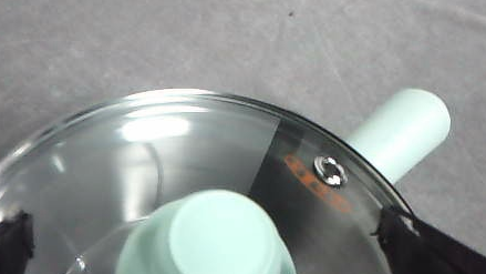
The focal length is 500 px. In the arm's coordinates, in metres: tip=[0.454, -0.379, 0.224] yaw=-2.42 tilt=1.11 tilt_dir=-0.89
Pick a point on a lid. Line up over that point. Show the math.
Lid: at (90, 175)
Going straight down, the gripper lands at: (211, 224)
Offset right in the image ≈ -0.039 m
Offset up in the image ≈ 0.036 m
Image right, in the arm's axes = (cos(yaw), sin(yaw)) = (cos(-2.42), sin(-2.42)) = (-0.751, -0.661)
Image up, in the arm's axes = (-sin(yaw), cos(yaw)) = (0.661, -0.751)
Move = offset right × image right + offset up × image up = -0.039 × (-0.751, -0.661) + 0.036 × (0.661, -0.751) = (0.053, -0.001) m
New position = tip + move = (0.454, -0.379) + (0.053, -0.001) = (0.507, -0.380) m
Length of the move = √(0.053² + (-0.001)²) = 0.053 m
Lined up before the move (within 0.02 m)? 0.053 ≥ 0.02, so no
